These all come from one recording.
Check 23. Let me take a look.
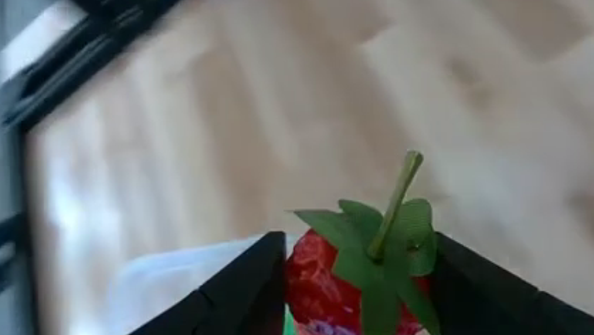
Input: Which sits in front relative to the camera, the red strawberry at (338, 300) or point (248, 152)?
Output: red strawberry at (338, 300)
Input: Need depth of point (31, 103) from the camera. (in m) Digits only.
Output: 0.584
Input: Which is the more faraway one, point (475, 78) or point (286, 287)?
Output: point (475, 78)
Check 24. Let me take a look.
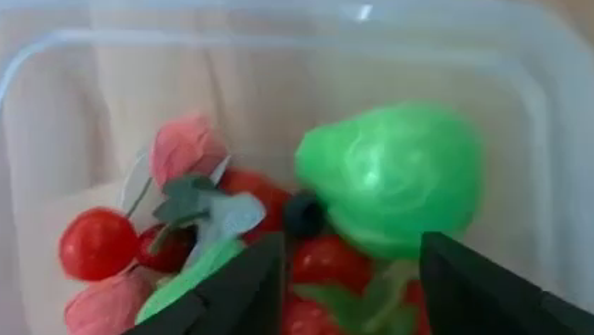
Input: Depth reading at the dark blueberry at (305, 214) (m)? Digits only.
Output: 0.134
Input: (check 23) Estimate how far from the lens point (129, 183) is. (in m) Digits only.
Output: 0.471
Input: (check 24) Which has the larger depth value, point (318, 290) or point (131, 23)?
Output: point (131, 23)
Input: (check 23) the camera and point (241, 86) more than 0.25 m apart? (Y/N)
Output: Y
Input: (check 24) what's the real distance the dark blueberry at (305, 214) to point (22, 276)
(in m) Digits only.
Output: 0.116
